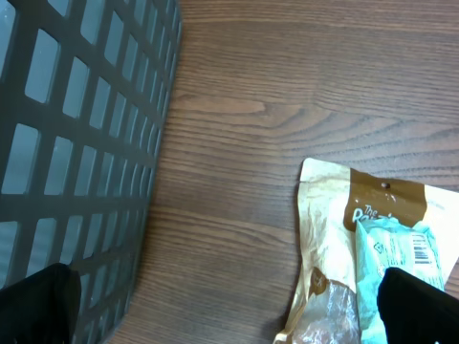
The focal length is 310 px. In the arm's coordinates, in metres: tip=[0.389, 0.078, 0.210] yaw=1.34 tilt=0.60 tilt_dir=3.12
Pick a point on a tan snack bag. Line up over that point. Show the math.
Tan snack bag: at (346, 196)
Where the gripper would land: (252, 234)
Error right in the picture ≈ 0.084 m
Error up in the picture ≈ 0.035 m
Picture right, in the arm's axes = (cos(yaw), sin(yaw)) = (cos(1.34), sin(1.34)) = (0.229, 0.973)
Picture up, in the arm's axes = (-sin(yaw), cos(yaw)) = (-0.973, 0.229)
Move = error right × picture right + error up × picture up = 0.084 × (0.229, 0.973) + 0.035 × (-0.973, 0.229) = (-0.015, 0.090) m
Target = tip + move = (0.389, 0.078) + (-0.015, 0.090) = (0.374, 0.168) m
Length of the move = √((-0.015)² + 0.090²) = 0.091 m
Lined up before the move (within 0.02 m)? 0.091 ≥ 0.02, so no
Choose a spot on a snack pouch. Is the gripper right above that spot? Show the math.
Snack pouch: at (395, 245)
Where the gripper would land: (252, 234)
Error right in the picture ≈ 0.116 m
Error up in the picture ≈ -0.005 m
Picture right, in the arm's axes = (cos(yaw), sin(yaw)) = (cos(1.34), sin(1.34)) = (0.229, 0.973)
Picture up, in the arm's axes = (-sin(yaw), cos(yaw)) = (-0.973, 0.229)
Move = error right × picture right + error up × picture up = 0.116 × (0.229, 0.973) + (-0.005) × (-0.973, 0.229) = (0.031, 0.112) m
Target = tip + move = (0.389, 0.078) + (0.031, 0.112) = (0.420, 0.190) m
Length of the move = √(0.031² + 0.112²) = 0.116 m
Lined up (within 0.02 m)? 0.116 ≥ 0.02, so no
